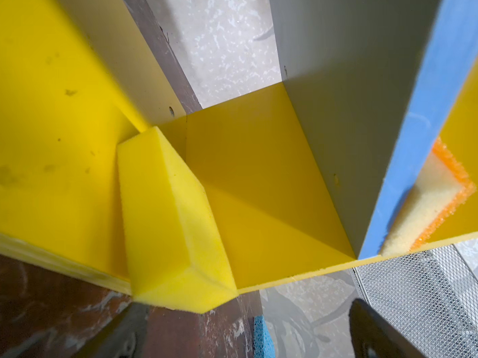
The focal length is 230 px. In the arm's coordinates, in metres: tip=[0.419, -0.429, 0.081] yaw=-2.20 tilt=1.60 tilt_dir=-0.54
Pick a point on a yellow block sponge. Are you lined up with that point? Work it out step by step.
Yellow block sponge: pixel (170, 219)
Going straight down, the gripper lands at: (118, 346)
Error right in the picture ≈ -0.039 m, ignoring height (the point only appears right of the landing spot because of the viewpoint)
Error up in the picture ≈ 0.021 m
Picture right, in the arm's axes = (cos(yaw), sin(yaw)) = (cos(-2.20), sin(-2.20)) = (-0.589, -0.808)
Picture up, in the arm's axes = (-sin(yaw), cos(yaw)) = (0.808, -0.589)
Move = error right × picture right + error up × picture up = -0.039 × (-0.589, -0.808) + 0.021 × (0.808, -0.589) = (0.040, 0.019) m
Target = tip + move = (0.419, -0.429) + (0.040, 0.019) = (0.459, -0.410) m
Length of the move = √(0.040² + 0.019²) = 0.044 m
Lined up (within 0.02 m)? 0.044 ≥ 0.02, so no
